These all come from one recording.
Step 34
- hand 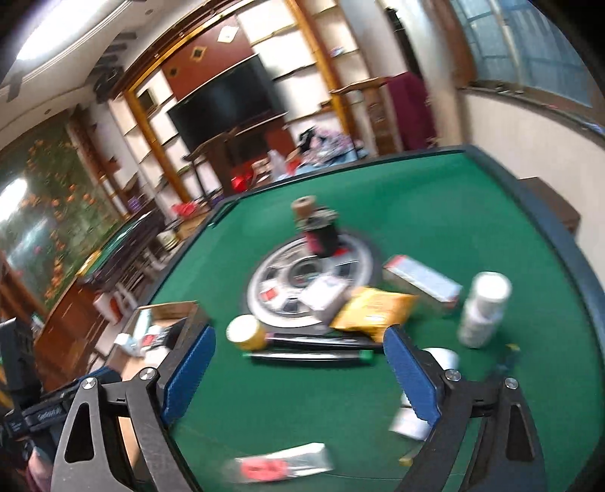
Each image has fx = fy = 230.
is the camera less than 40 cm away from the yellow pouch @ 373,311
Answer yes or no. Yes.
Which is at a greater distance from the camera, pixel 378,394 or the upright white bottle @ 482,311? Pixel 378,394.
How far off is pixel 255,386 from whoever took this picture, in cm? 23.8 cm.
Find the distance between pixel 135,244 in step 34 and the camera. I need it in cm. 152.7 cm.
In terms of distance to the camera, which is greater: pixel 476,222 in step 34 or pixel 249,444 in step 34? Pixel 476,222 in step 34.
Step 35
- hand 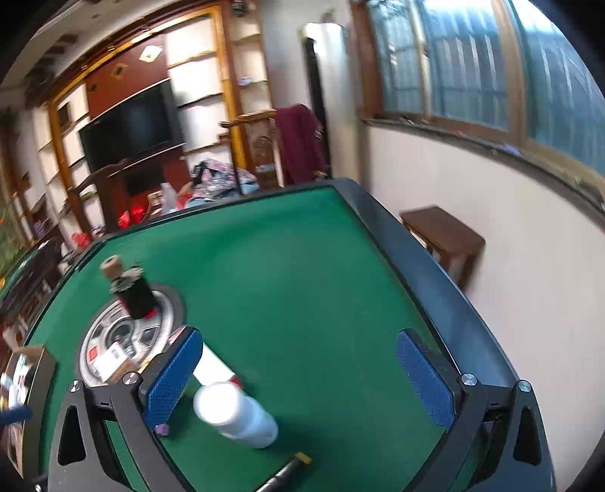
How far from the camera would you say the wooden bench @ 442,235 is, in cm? 83.2 cm.
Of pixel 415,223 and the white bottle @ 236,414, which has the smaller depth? The white bottle @ 236,414.
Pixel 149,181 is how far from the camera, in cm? 193.5 cm.
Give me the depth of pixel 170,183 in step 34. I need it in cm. 262.5 cm.
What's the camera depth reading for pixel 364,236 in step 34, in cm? 37.0 cm.
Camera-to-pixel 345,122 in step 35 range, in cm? 158.4 cm.
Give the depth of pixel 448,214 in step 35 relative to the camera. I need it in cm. 98.1 cm.
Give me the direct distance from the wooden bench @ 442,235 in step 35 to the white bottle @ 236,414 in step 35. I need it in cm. 98.5 cm.
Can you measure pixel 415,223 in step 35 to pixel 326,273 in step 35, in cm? 81.3 cm.
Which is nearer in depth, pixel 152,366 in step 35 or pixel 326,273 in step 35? Pixel 152,366 in step 35.
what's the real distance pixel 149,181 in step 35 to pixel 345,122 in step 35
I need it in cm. 196.0 cm.
